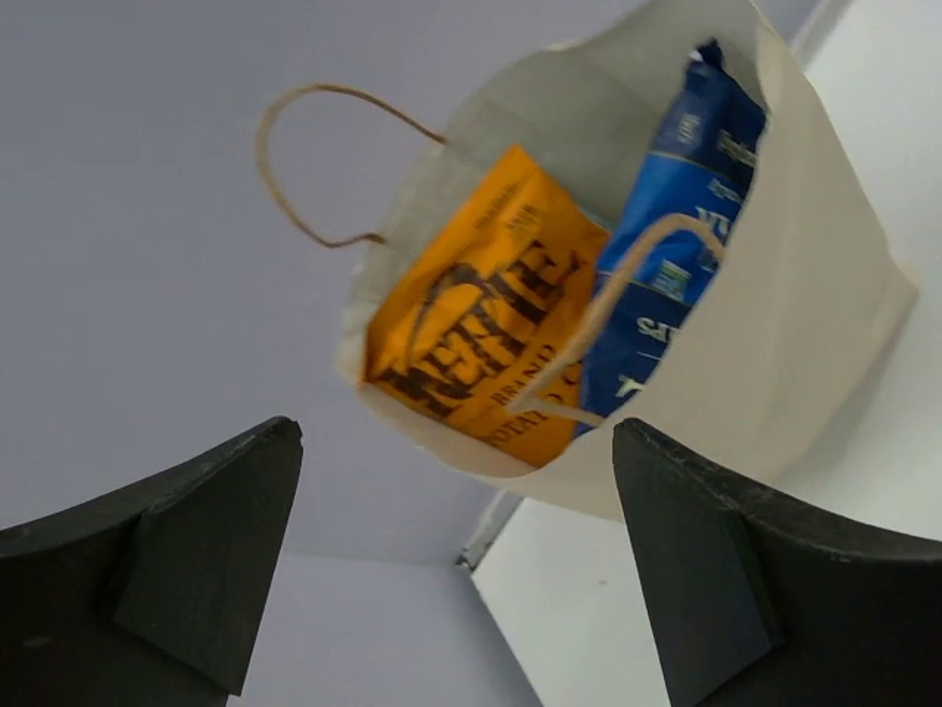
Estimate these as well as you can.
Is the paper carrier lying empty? No, there are packets inside it.
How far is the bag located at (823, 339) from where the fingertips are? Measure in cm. 27.2cm.
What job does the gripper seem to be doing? Packing or unpacking snack bags
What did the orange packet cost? Can't tell from the photo
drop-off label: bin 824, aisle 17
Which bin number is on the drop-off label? Bin 824
